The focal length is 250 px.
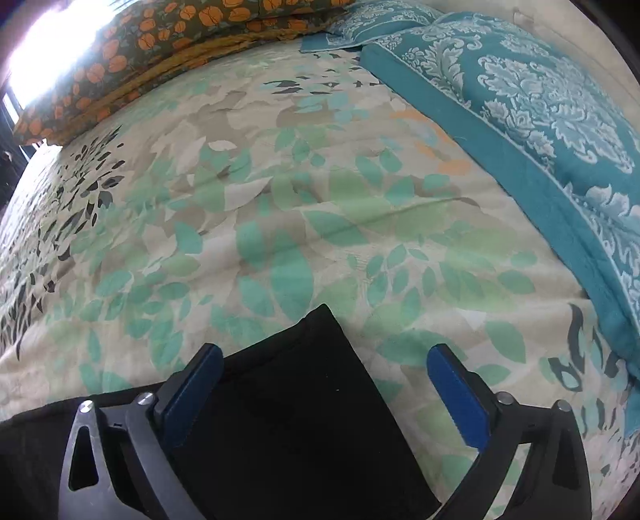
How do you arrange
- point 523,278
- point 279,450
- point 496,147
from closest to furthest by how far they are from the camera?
1. point 279,450
2. point 523,278
3. point 496,147

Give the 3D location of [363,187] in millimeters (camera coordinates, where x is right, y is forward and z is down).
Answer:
(29, 171, -65)

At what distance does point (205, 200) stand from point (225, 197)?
1.9 cm

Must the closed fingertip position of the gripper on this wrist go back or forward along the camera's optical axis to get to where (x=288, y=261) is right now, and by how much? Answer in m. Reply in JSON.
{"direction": "forward", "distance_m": 0.020}

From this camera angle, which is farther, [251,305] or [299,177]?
[299,177]

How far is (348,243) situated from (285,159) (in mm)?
96

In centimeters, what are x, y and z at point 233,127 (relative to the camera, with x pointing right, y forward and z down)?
(-9.7, 21.7, -15.8)

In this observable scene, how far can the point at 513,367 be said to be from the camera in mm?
109

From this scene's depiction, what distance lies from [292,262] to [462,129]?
0.24 meters

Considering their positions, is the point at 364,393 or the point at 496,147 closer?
the point at 364,393

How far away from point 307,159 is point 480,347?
0.18 meters

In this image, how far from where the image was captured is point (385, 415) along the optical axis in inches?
4.17

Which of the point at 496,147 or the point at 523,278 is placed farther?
the point at 496,147

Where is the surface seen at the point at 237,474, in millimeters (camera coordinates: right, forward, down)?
(-47, 95, 109)

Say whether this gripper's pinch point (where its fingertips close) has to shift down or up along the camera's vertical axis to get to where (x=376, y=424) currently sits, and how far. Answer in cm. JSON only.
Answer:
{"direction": "down", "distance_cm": 3.8}

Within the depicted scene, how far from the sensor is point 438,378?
0.09 m

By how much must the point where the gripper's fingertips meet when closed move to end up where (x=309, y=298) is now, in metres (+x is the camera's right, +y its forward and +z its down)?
(-0.009, 0.009, -0.023)

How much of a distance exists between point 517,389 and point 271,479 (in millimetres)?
150

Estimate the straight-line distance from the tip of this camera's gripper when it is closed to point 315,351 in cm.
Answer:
0.9

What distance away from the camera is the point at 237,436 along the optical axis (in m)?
0.10

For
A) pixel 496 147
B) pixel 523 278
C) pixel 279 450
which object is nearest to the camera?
pixel 279 450

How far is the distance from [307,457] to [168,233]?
0.597ft

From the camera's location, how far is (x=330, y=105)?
0.738 ft

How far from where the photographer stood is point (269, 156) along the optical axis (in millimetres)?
191

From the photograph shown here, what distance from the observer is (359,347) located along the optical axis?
0.12m

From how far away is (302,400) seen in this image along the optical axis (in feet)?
0.37

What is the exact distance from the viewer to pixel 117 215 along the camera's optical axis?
186mm
